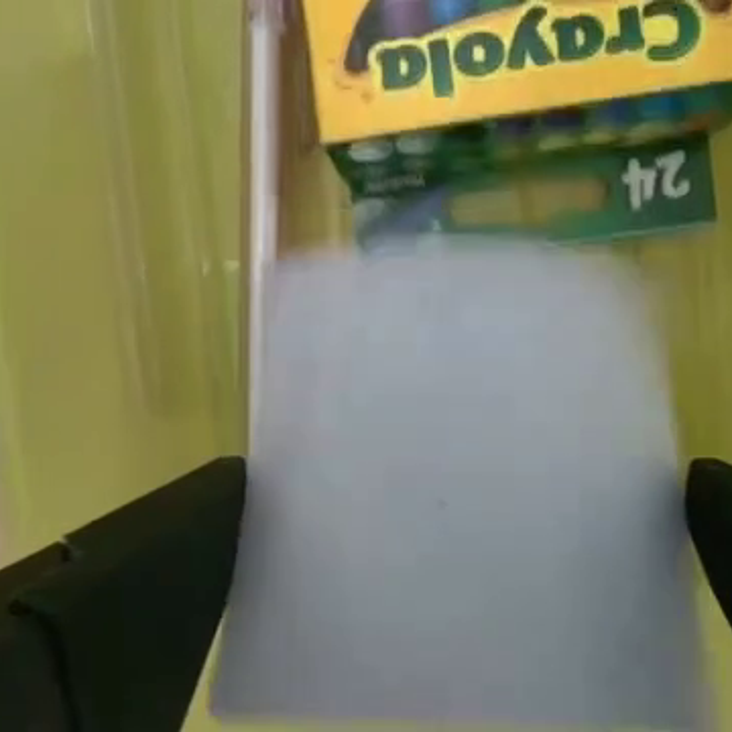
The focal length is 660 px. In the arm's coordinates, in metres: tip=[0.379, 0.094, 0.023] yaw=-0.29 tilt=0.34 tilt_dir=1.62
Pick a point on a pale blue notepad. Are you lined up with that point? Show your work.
Pale blue notepad: pixel (458, 478)
Spot straight below the gripper: (475, 467)
Gap right in the picture ≈ -0.004 m
Gap up in the picture ≈ -0.002 m
Picture right, in the arm's axes = (cos(yaw), sin(yaw)) = (cos(-0.29), sin(-0.29)) = (0.958, -0.286)
Picture up, in the arm's axes = (-sin(yaw), cos(yaw)) = (0.286, 0.958)
Move = gap right × picture right + gap up × picture up = -0.004 × (0.958, -0.286) + (-0.002) × (0.286, 0.958) = (-0.004, -0.001) m
Goal = tip + move = (0.379, 0.094) + (-0.004, -0.001) = (0.375, 0.093) m
Length of the move = √((-0.004)² + (-0.001)²) = 0.004 m
Lined up (within 0.02 m)? 0.004 < 0.02, so yes
